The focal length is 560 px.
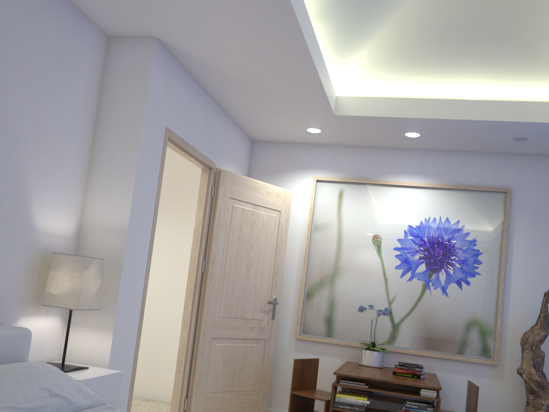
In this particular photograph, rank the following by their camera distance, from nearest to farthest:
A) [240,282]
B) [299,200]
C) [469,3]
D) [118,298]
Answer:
[118,298], [469,3], [240,282], [299,200]

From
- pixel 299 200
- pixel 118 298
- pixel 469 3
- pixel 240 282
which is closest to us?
pixel 118 298

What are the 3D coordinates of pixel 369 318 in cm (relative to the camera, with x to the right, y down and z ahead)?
(82, 97, 480)

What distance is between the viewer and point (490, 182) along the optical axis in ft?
15.7

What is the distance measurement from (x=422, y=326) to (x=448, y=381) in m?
0.49

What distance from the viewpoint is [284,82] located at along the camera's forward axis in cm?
381

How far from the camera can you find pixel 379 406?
467 cm

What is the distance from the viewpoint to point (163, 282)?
5.31 metres

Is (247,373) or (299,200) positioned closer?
(247,373)

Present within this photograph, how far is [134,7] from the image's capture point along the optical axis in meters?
3.03

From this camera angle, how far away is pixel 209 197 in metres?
4.37

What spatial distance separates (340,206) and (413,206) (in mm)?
636

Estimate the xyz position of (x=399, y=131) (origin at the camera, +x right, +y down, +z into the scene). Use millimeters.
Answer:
(999, -594, 4549)

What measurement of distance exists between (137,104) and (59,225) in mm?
822

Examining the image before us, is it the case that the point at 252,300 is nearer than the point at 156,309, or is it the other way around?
the point at 252,300

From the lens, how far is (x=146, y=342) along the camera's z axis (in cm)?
524

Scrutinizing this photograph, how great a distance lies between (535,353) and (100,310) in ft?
10.6

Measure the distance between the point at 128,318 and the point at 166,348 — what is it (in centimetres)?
207

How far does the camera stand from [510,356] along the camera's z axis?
14.8 feet

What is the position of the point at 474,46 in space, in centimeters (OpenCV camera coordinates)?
(138, -109, 394)

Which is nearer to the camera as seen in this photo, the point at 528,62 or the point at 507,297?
the point at 528,62

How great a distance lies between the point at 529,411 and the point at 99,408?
3.28 meters

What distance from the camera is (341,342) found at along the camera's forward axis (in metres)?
4.80
